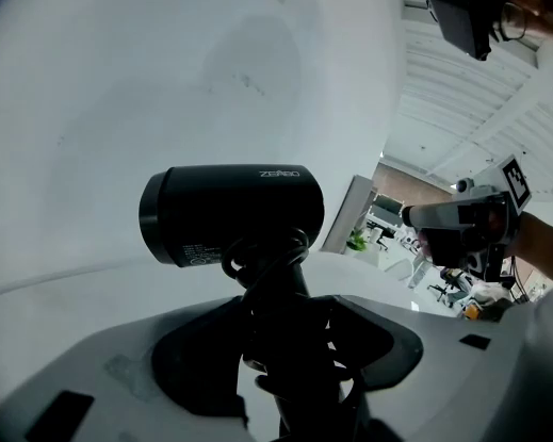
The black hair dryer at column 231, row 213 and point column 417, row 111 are 275.6 cm apart.
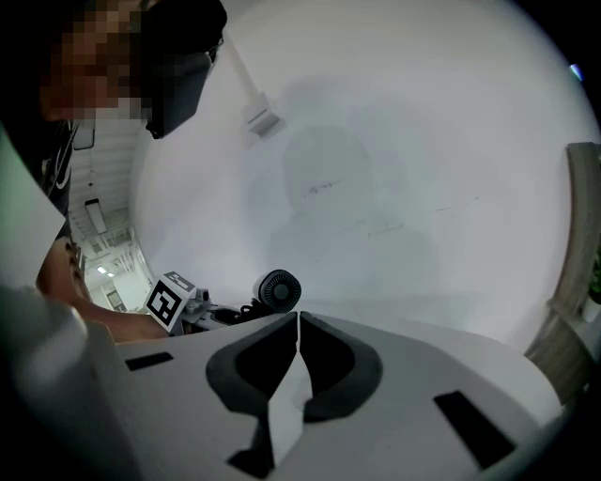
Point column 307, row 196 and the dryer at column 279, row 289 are 21.8 cm apart.
